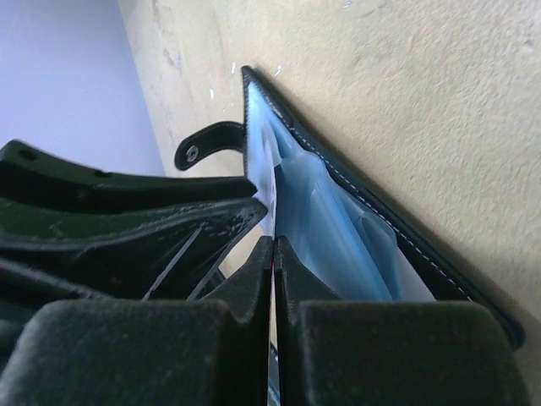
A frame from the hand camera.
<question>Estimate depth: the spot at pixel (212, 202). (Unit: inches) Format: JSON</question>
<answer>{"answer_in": 6.6}</answer>
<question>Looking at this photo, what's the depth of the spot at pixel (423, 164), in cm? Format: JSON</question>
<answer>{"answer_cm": 9.5}</answer>
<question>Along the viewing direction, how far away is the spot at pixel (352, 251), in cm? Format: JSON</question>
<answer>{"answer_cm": 11.0}</answer>
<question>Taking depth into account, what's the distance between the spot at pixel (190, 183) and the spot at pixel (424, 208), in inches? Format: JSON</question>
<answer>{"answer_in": 4.8}</answer>
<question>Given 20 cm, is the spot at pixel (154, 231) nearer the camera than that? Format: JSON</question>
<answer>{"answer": true}</answer>
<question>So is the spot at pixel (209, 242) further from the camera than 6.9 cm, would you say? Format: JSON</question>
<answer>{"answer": true}</answer>
